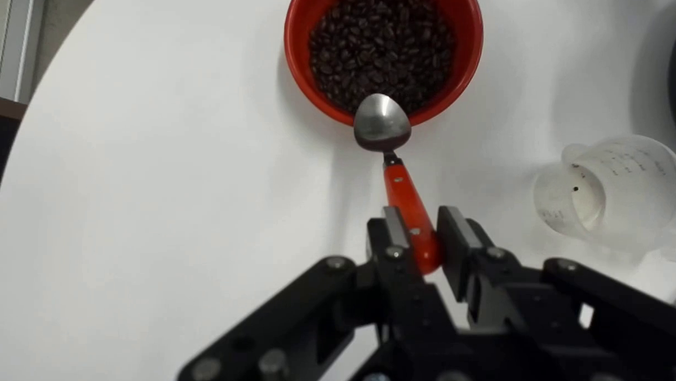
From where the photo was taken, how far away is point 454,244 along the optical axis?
5.83 inches

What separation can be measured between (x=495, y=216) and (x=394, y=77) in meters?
0.15

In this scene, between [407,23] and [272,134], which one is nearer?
[407,23]

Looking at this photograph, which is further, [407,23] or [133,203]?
[133,203]

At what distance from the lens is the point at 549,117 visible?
37.0 centimetres

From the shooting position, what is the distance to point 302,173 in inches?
14.96

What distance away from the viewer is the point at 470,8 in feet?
1.04

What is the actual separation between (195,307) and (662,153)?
15.55 inches

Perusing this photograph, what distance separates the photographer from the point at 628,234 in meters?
0.32

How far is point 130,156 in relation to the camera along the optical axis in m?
0.39

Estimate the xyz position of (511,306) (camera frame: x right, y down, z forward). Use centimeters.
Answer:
(4.2, 2.8, 9.9)

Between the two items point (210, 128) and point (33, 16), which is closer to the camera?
point (210, 128)

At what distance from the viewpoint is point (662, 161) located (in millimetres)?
284

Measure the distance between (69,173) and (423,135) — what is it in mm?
342

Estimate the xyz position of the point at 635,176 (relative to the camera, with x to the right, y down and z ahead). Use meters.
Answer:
(0.233, -0.011, 0.315)

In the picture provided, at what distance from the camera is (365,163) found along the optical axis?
1.232 feet

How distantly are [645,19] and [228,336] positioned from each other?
1.502ft
